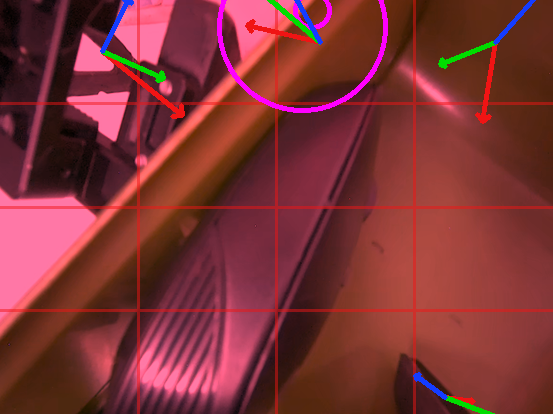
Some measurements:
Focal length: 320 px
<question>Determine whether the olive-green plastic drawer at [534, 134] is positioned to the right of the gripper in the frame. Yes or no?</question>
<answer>Yes</answer>
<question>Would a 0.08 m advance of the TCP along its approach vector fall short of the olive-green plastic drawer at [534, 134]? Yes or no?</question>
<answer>No</answer>
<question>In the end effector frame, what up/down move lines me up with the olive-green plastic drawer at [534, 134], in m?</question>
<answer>0.055 m up</answer>
